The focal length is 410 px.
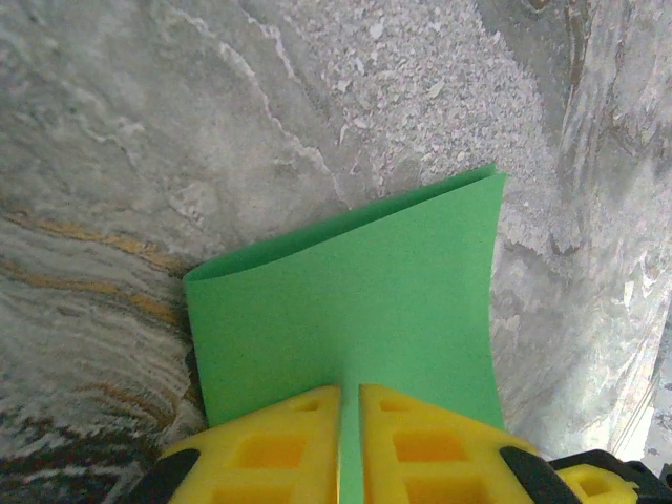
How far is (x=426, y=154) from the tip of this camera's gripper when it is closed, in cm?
6.2

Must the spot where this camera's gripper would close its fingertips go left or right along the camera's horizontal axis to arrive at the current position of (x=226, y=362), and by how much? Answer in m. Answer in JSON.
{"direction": "left", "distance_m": 0.021}

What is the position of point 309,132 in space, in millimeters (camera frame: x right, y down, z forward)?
(-6, -22, 74)

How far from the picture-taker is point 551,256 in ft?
0.564

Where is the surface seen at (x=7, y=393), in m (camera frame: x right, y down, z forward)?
(-0.042, 0.018, 0.051)

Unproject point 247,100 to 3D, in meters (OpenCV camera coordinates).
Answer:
(-0.015, -0.024, 0.064)

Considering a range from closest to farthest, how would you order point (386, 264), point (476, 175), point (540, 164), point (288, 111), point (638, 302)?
point (288, 111) → point (386, 264) → point (476, 175) → point (540, 164) → point (638, 302)

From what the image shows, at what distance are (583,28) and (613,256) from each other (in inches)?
5.94

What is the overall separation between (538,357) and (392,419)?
14.3 cm

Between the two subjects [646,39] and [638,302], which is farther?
[638,302]

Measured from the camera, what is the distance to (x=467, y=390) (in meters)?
0.142

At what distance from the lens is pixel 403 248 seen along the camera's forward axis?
9.9 centimetres

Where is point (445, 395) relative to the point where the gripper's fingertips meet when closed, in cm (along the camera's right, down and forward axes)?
(3.2, 1.1, 3.9)

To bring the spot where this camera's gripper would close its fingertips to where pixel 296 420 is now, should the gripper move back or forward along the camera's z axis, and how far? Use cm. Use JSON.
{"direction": "back", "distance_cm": 2.0}

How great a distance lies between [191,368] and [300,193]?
0.035m

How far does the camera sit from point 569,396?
0.806ft

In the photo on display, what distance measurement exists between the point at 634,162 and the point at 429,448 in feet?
0.777

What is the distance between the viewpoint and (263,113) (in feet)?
0.220

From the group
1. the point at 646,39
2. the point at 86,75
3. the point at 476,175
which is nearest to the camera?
the point at 86,75

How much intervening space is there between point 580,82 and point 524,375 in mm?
122

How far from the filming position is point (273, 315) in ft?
0.250

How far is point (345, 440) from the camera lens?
102 millimetres

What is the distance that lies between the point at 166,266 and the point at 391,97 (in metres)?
0.056

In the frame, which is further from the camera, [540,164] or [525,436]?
[525,436]

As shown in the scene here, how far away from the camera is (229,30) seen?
0.197 ft

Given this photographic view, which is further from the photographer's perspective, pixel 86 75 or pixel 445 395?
pixel 445 395

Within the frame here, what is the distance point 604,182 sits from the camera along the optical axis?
0.656 ft
